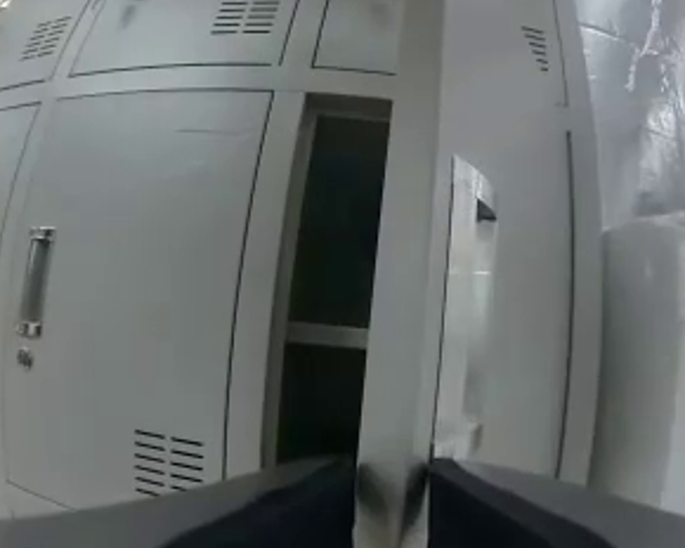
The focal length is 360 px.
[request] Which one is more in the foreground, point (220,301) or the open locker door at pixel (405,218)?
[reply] It's the open locker door at pixel (405,218).
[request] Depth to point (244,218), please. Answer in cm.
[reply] About 30.6 centimeters.
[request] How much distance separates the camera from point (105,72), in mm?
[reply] I'd say 344 millimeters.
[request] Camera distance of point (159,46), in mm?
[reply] Approximately 343 millimeters.
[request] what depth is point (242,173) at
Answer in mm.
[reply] Close to 312 millimeters.
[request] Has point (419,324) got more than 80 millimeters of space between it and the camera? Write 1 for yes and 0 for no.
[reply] 1
